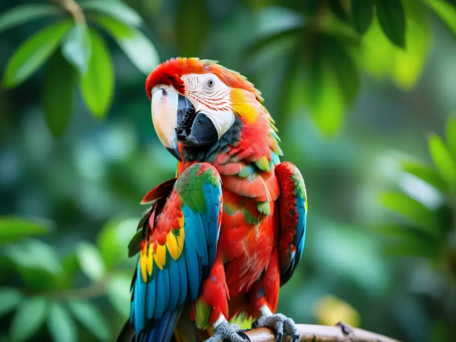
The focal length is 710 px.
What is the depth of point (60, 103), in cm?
103.1
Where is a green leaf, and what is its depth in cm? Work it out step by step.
Location: (98, 78)
Opposite edges: (98, 33), (98, 117)
Span in pixels = 117 - 33 = 84 px
True span ≈ 11.5 cm
Distance = focal length * true span / span in pixels = 710 * 11.5 / 84 = 97.2 cm
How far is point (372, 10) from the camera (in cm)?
84.7
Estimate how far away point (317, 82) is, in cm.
110.4
